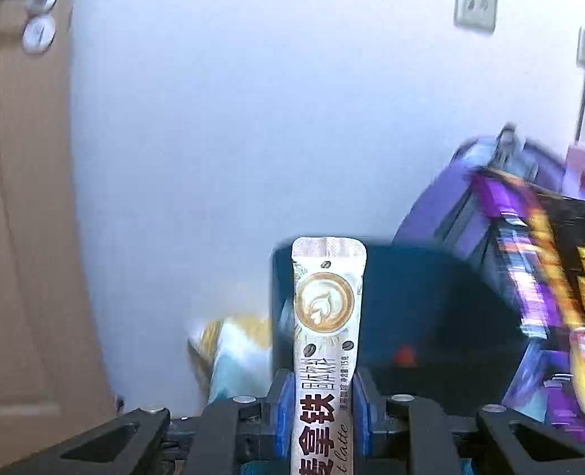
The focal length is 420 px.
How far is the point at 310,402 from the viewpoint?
130 millimetres

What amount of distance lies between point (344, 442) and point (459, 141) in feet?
2.393

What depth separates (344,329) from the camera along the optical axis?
13.4 cm

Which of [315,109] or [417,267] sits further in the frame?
[315,109]

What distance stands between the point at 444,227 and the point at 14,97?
2.394 ft

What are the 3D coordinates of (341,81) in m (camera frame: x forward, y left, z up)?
(0.695, -0.080, 0.272)

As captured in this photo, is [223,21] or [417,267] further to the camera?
[223,21]

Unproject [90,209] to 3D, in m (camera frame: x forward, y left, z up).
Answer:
(0.741, 0.386, 0.060)

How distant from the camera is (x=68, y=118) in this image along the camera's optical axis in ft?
1.922

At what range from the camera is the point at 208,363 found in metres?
0.854

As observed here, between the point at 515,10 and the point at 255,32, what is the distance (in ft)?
1.610

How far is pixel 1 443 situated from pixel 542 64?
1.441m

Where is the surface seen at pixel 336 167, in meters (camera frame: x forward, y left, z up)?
(0.752, -0.078, 0.127)

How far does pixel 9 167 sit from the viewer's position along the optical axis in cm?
57.2

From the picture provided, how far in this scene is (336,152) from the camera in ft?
2.438

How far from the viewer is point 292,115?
0.713 meters

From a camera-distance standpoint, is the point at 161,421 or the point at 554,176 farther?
the point at 554,176

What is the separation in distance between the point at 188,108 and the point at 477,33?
539mm

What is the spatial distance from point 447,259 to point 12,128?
673mm

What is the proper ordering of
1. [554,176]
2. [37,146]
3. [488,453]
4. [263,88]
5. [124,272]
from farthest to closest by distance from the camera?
1. [124,272]
2. [263,88]
3. [37,146]
4. [554,176]
5. [488,453]

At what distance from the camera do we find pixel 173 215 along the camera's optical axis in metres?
0.764

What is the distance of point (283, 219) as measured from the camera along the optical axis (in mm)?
782

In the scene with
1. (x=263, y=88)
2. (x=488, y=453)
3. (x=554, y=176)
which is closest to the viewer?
(x=488, y=453)
